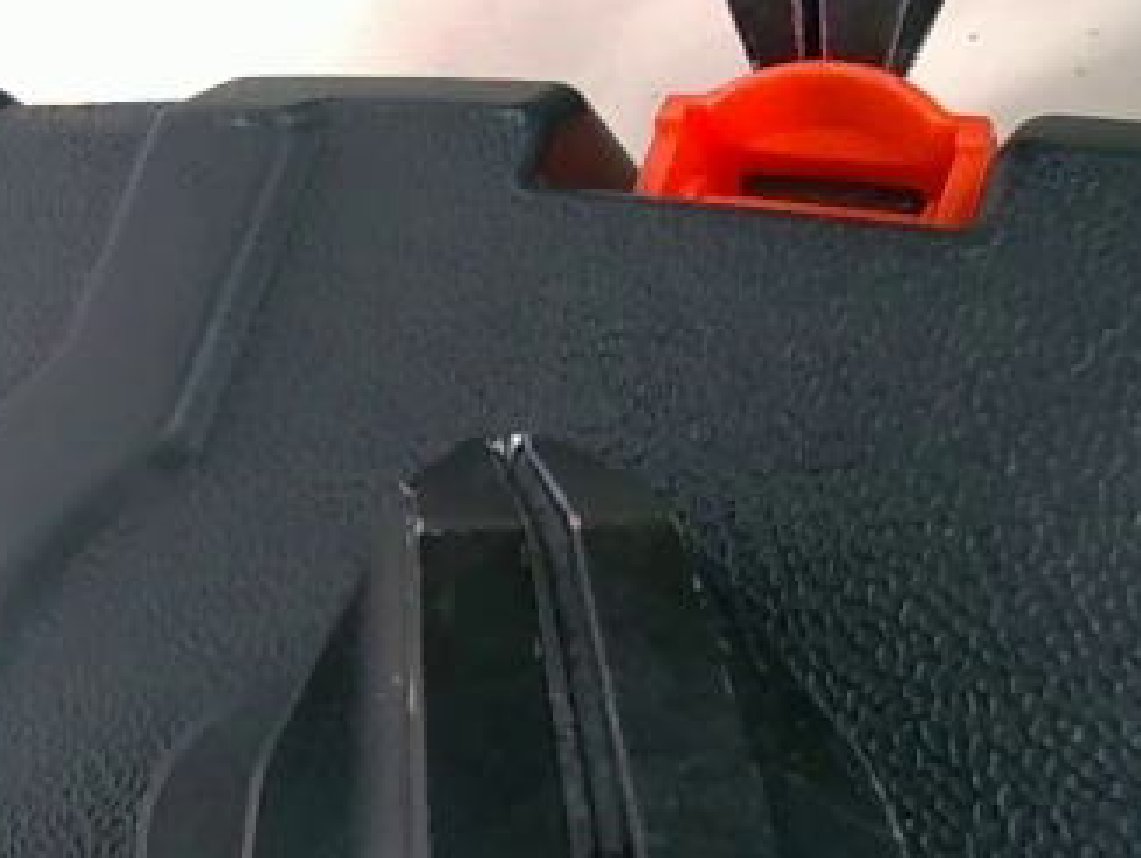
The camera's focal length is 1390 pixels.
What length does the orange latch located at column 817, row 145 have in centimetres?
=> 2.8 centimetres
